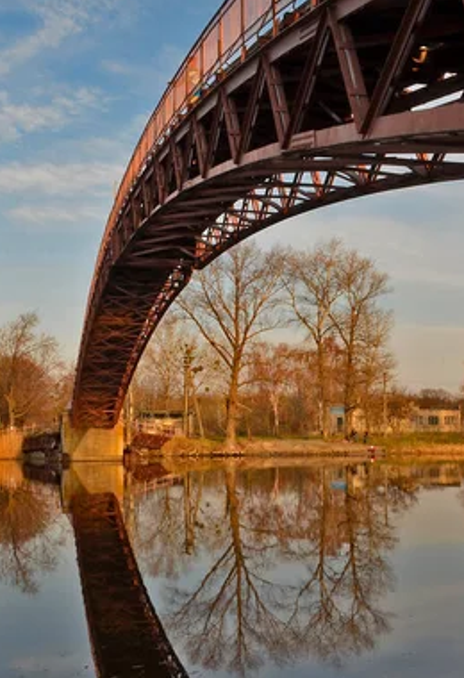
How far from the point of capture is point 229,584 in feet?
39.1

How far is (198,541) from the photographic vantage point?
1620 cm

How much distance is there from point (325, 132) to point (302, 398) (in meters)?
62.8

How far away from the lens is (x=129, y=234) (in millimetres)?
24617

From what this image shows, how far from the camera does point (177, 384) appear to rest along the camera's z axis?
64.2 m

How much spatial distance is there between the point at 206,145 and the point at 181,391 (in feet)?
166

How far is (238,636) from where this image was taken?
918cm

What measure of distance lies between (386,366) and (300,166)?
47.1m

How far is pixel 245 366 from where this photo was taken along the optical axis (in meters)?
54.2

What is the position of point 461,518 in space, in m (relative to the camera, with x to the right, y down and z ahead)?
(5.11, 4.00, 19.35)

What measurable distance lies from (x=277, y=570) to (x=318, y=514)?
23.8ft

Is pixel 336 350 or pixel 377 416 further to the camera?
pixel 377 416

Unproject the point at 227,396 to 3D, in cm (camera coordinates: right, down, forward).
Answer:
(-29, 376, 5591)

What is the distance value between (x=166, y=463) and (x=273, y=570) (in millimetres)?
33117

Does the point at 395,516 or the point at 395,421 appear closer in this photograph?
the point at 395,516

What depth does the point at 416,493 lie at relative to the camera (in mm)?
26100

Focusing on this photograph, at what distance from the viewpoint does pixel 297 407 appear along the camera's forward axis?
243 feet

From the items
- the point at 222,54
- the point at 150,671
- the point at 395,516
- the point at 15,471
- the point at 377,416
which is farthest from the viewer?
the point at 377,416

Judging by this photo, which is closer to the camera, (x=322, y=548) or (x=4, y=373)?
(x=322, y=548)

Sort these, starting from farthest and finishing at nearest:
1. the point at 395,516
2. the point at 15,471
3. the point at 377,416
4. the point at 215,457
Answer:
1. the point at 377,416
2. the point at 215,457
3. the point at 15,471
4. the point at 395,516

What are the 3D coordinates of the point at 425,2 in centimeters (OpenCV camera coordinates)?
(169, -294, 790)

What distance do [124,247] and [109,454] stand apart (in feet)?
77.5

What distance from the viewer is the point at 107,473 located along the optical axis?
3730 cm
